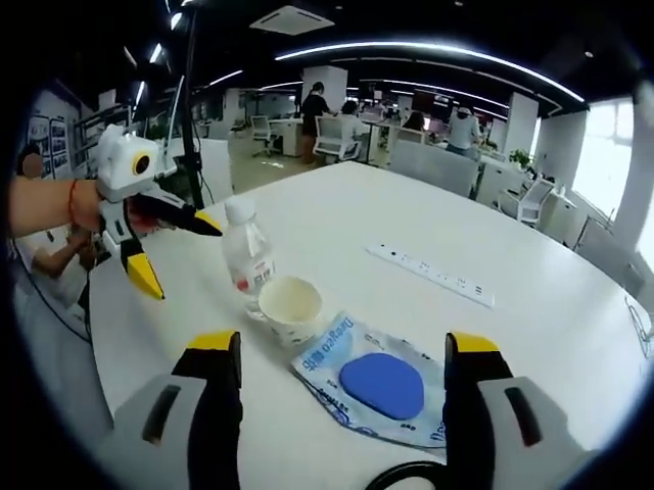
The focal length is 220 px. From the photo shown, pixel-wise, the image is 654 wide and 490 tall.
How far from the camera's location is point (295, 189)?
701 millimetres

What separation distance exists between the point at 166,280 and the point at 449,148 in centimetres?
284.2

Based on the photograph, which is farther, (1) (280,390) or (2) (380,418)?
(1) (280,390)

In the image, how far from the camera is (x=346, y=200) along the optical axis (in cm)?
64.8

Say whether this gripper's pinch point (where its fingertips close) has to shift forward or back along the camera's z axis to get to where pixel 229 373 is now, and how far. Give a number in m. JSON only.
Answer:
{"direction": "back", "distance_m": 0.063}

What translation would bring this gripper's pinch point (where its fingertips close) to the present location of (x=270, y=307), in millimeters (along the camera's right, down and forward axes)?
(-84, 20, 87)

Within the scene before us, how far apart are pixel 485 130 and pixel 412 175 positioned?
4.907 m

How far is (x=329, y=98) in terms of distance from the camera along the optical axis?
15.025 ft

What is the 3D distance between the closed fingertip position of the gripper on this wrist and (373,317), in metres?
0.194

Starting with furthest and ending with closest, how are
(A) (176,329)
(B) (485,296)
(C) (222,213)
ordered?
(C) (222,213), (B) (485,296), (A) (176,329)

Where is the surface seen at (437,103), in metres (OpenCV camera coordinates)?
(1.448, -1.953, 2.457)

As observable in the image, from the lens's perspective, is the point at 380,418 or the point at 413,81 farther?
the point at 413,81

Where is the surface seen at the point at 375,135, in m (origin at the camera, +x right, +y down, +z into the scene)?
(0.676, -1.862, 3.581)

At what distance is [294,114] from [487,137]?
15.969ft

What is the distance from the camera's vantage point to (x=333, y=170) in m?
0.903

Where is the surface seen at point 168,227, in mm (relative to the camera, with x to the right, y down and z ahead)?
(-230, -14, 225)

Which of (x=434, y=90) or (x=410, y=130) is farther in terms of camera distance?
(x=434, y=90)

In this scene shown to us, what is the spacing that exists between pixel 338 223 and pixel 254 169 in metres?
3.341

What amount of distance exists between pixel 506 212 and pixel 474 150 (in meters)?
0.841

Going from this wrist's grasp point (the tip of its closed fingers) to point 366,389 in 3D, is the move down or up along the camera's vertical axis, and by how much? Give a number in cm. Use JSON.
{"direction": "down", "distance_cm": 11.8}

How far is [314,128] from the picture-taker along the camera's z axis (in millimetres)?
2992

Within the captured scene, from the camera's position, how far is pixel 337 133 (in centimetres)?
261.4

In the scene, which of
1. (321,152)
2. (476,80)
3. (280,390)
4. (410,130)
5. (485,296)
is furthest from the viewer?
(476,80)

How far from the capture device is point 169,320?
0.804 ft

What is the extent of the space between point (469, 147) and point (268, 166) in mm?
3145

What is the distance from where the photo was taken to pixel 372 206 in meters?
0.629

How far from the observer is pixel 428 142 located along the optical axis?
2362 mm
